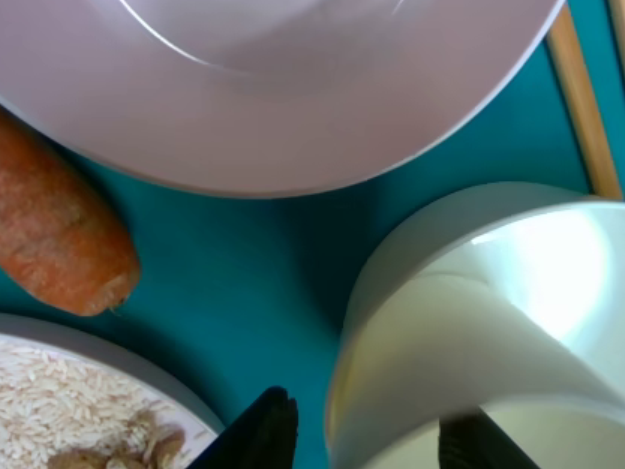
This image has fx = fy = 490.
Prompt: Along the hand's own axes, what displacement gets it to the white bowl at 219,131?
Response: left 3.1 centimetres, up 4.7 centimetres, forward 3.2 centimetres

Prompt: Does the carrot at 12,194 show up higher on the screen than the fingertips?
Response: yes

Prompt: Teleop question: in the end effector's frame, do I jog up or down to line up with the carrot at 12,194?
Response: up

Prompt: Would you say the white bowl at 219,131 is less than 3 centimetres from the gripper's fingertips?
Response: no

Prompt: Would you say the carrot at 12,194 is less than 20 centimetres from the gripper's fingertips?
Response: yes

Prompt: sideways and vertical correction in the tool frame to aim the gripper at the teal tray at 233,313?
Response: left 4.4 centimetres, down 2.1 centimetres

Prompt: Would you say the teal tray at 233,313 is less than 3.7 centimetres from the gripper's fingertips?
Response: no

